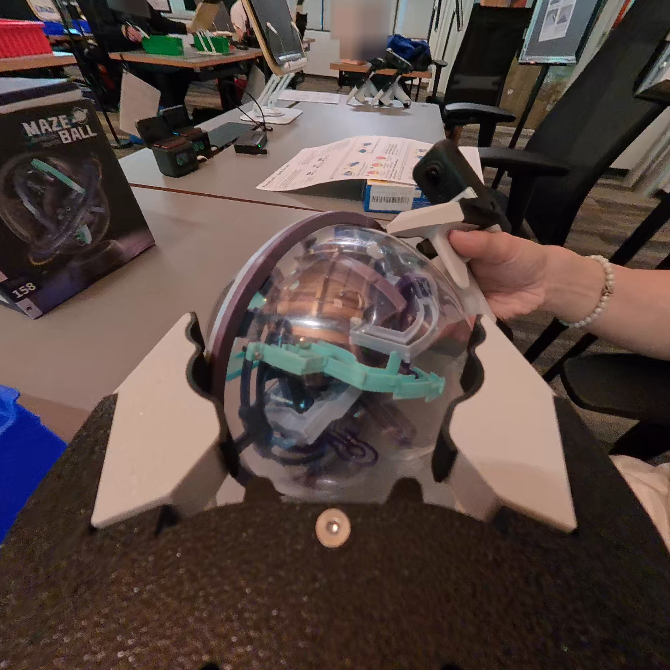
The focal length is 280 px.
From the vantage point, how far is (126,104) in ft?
7.907

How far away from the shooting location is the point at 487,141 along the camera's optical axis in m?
1.050

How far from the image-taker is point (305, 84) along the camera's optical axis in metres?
4.931

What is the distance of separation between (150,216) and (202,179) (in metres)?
0.172

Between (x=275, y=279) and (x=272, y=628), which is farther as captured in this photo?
(x=275, y=279)

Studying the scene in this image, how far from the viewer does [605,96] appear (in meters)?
0.736

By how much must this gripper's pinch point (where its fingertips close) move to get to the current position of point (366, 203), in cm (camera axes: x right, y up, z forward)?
(5.7, 22.4, 35.7)

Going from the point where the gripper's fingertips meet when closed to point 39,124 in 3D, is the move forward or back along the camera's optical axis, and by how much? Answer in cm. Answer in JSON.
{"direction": "forward", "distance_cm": 10.5}

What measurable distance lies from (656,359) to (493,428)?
43.5 cm

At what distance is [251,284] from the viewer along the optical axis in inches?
4.59

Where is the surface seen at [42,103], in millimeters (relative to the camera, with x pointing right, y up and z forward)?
(-265, 210, 255)

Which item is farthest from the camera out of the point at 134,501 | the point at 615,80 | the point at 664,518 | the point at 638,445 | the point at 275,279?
the point at 615,80

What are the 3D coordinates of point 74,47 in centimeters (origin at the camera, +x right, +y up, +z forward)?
(-303.1, 334.8, 327.5)

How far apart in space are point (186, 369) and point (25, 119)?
0.341m

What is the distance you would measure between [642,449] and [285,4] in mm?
1406

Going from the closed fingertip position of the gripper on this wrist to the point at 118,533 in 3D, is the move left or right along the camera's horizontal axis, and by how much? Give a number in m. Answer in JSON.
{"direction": "left", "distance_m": 0.041}

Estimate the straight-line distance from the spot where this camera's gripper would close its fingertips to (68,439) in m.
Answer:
0.238

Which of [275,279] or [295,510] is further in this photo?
[275,279]

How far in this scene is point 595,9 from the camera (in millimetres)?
869

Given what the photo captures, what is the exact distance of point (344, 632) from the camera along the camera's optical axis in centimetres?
3.9

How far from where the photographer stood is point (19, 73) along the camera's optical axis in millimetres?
1388

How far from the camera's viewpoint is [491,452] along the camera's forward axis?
0.067 metres

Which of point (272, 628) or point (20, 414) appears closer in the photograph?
point (272, 628)

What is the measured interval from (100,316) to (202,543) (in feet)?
1.165

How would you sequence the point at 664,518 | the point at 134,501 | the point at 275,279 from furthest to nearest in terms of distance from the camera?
the point at 664,518 → the point at 275,279 → the point at 134,501

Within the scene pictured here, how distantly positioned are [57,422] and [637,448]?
2.280 feet

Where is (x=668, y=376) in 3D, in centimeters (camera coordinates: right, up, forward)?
(38.1, -4.7, 32.2)
